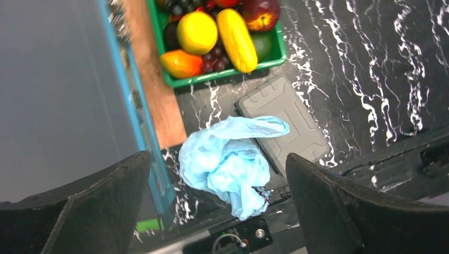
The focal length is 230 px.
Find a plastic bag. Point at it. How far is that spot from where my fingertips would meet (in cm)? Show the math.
Where the fingertips would meet: at (216, 156), depth ~ 14.9 cm
Plastic bag: at (223, 164), depth ~ 44.8 cm
Ahead = object depth - fingertip depth = 44.8 - 14.9 = 29.9 cm
Right of the fingertips ~ 0.9 cm
Down from the fingertips ~ 5.1 cm
Straight-line distance = sqrt(ahead**2 + right**2 + down**2) = sqrt(29.9**2 + 0.9**2 + 5.1**2) = 30.3 cm
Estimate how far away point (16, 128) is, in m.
0.188
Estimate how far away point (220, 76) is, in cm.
44.9
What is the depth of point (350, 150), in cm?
53.4
